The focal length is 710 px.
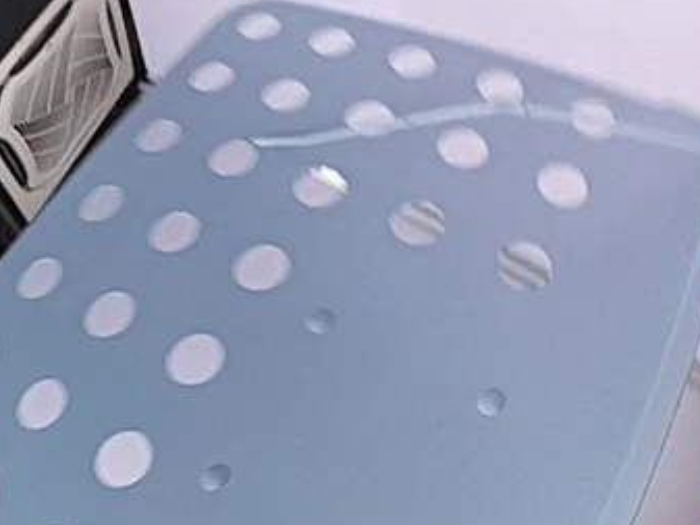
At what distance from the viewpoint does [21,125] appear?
2.604 meters

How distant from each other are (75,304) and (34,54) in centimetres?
266.0

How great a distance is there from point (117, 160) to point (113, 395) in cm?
11.5

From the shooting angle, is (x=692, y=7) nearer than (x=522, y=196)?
No

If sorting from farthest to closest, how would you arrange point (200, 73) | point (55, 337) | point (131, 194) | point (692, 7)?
point (692, 7) → point (200, 73) → point (131, 194) → point (55, 337)

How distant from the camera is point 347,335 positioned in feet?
0.759

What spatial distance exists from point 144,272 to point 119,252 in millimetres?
17

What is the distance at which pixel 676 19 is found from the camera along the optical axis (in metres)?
0.513

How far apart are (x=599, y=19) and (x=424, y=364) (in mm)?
453

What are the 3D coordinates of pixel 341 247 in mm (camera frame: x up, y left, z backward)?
(5, 3, -253)

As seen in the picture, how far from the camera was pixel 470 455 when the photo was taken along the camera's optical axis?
0.663 feet

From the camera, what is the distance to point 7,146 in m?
2.557

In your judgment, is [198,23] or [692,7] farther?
[198,23]

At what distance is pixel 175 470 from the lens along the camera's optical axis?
0.709 ft

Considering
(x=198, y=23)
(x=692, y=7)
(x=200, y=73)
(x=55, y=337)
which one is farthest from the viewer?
(x=198, y=23)

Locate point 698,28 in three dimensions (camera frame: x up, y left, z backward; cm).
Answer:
(19.0, -28.2, -50.5)

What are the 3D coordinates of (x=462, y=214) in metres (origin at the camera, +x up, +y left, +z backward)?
(0.017, -0.040, -0.253)

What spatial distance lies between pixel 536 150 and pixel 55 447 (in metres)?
0.210

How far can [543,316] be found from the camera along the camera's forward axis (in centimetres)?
22.4

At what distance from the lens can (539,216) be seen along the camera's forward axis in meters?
0.247

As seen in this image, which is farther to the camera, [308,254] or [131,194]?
[131,194]

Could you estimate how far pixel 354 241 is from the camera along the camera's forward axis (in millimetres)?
253
